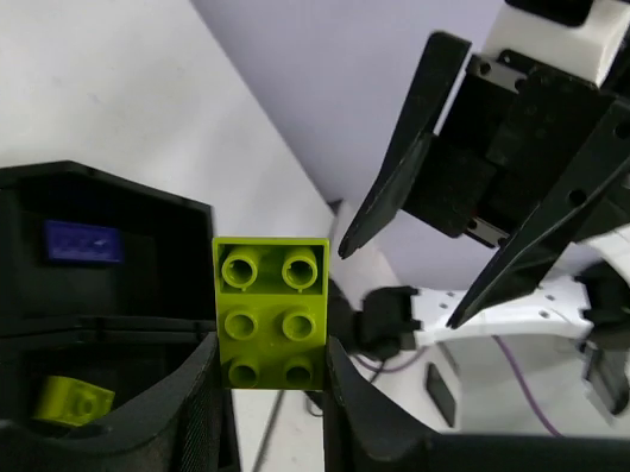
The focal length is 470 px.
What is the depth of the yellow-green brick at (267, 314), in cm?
13.2
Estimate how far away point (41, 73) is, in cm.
41.0
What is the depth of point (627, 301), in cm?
49.6
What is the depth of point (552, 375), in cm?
123.2
